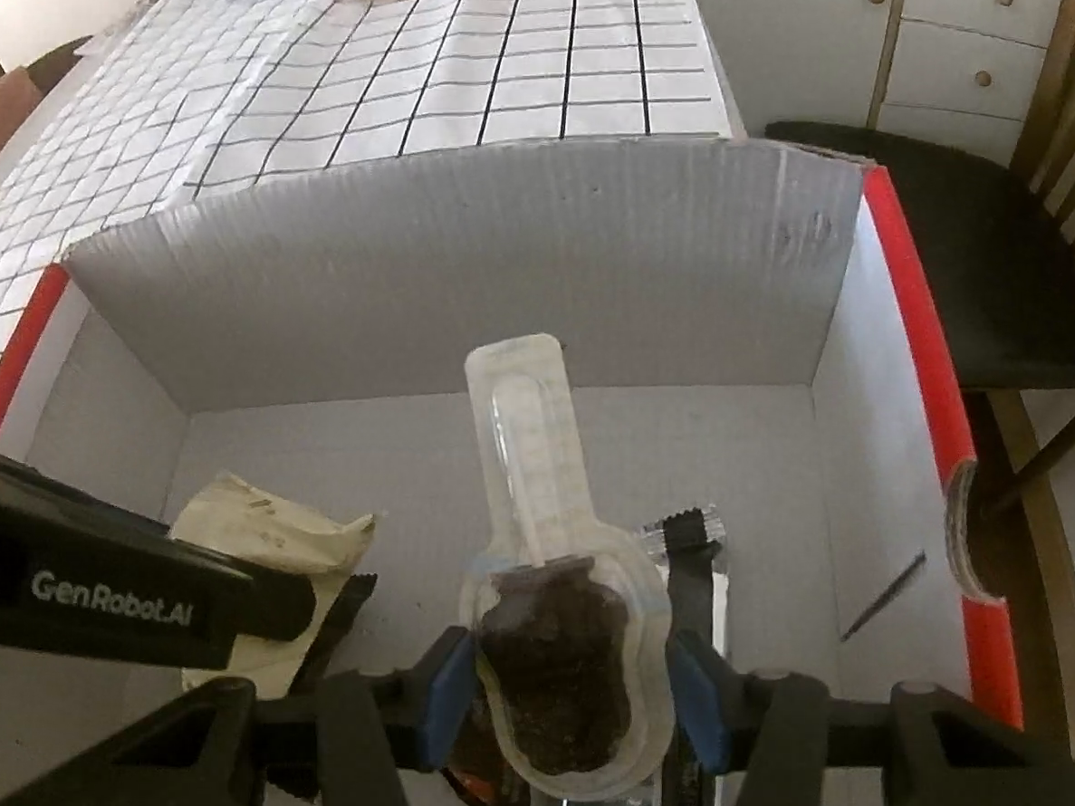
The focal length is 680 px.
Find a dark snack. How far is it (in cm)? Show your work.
Position in the image: (550, 639)
Edge pixels: (498, 682), (621, 654)
Span in the image = sqrt((621 - 498)**2 + (682 - 654)**2) = 126 px
Actual span ~ 2.7 cm
Distance = focal length * actual span / span in the image = 680 * 2.7 / 126 = 14.6 cm
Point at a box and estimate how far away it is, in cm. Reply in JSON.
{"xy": [735, 301], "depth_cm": 20.8}
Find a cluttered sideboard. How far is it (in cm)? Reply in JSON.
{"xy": [892, 14], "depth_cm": 61.7}
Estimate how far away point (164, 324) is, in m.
0.219
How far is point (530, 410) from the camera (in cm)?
15.4
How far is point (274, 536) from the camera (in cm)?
16.6
